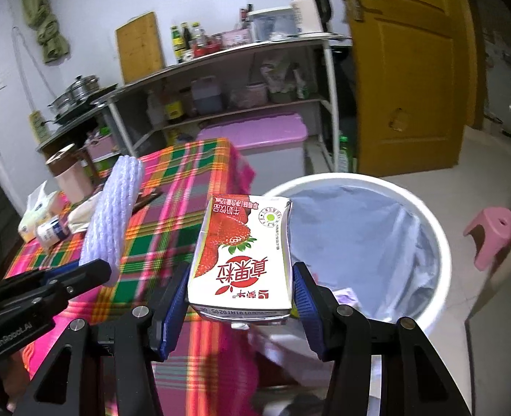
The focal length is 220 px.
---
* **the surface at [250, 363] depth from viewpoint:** 0.217 m
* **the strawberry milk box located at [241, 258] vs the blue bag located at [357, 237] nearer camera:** the strawberry milk box
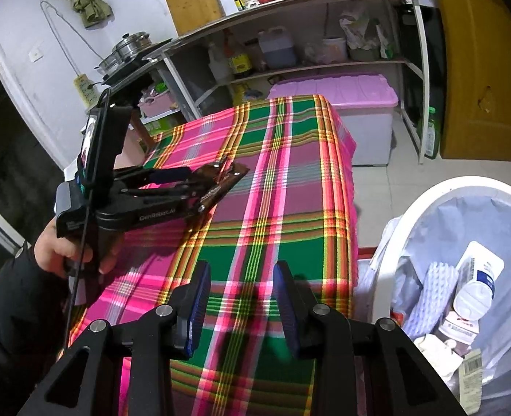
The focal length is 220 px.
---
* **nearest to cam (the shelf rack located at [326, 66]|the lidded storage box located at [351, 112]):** the lidded storage box
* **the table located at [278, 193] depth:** 0.222 m
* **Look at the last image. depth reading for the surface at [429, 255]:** 0.182 m
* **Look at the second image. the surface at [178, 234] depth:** 0.231 m
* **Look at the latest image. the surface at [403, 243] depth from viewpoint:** 0.136 m
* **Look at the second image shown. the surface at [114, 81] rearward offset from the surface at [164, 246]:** 0.674 m
